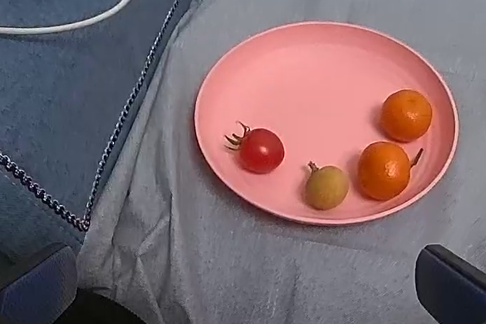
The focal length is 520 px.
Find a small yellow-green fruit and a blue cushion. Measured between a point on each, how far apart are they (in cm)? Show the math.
Small yellow-green fruit: at (325, 186), depth ≈ 34.4 cm
Blue cushion: at (39, 46), depth ≈ 28.8 cm
Gap in the image plane ≈ 19.5 cm
Depth gap = 34.4 - 28.8 = 5.6 cm
Straight-line distance = √(gap in the image plane² + depth gap²) = √(19.5² + 5.6²) = 20.3 cm
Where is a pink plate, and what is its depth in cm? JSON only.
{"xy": [320, 68], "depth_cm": 43.4}
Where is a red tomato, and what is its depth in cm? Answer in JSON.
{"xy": [261, 150], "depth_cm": 36.4}
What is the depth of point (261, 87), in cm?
42.5
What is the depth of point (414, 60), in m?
0.415
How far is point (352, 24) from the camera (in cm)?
48.5
